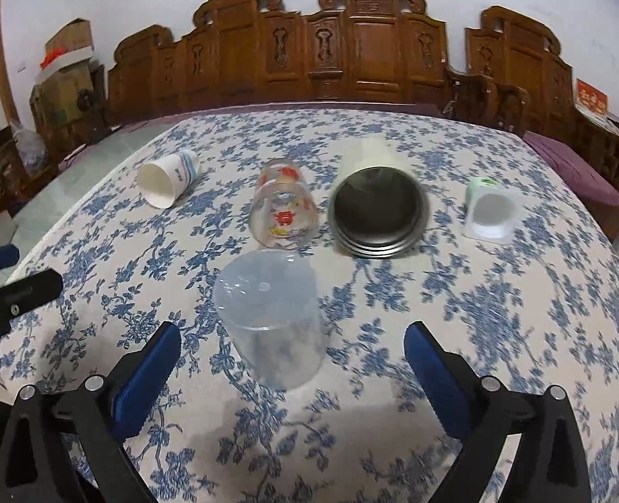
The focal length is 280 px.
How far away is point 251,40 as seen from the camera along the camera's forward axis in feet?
3.56

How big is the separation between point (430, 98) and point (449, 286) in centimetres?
121.4

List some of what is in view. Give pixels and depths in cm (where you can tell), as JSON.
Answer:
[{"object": "floral cloth", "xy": [496, 305], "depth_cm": 20.6}, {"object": "printed glass", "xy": [283, 215]}, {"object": "steel flask", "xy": [377, 215], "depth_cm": 26.4}, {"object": "clear cup", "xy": [269, 318]}, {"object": "small white cup", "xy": [492, 213], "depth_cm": 24.9}, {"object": "paper cup", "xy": [166, 179], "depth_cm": 32.2}]

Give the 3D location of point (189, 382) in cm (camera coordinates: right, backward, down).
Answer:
(-8.7, -17.4, 9.7)

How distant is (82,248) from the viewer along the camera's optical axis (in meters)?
0.30

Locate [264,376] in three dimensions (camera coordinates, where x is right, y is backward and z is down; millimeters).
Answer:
(-27, -160, 79)

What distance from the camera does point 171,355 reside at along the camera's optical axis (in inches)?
3.79

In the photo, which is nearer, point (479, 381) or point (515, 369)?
point (479, 381)

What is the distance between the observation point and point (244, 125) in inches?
23.46

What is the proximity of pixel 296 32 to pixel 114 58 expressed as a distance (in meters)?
1.31

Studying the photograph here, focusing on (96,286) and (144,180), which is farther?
(144,180)

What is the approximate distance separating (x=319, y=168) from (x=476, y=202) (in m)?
0.23

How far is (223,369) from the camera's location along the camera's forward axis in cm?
18.3

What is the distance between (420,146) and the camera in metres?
0.46

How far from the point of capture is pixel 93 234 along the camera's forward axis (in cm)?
31.8

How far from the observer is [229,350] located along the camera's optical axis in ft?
0.64

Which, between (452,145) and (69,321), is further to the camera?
(452,145)

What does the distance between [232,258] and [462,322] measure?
0.724ft
